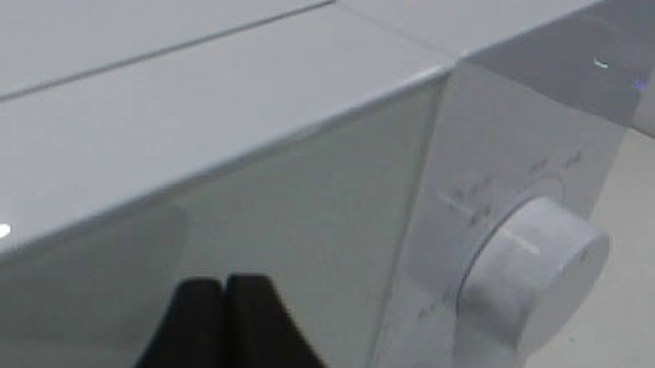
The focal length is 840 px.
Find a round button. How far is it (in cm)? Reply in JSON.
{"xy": [538, 265], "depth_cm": 18.5}
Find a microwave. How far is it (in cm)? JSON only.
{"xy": [26, 75], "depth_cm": 12.7}
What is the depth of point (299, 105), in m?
0.126
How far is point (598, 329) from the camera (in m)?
0.459
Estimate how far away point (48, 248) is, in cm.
10.3
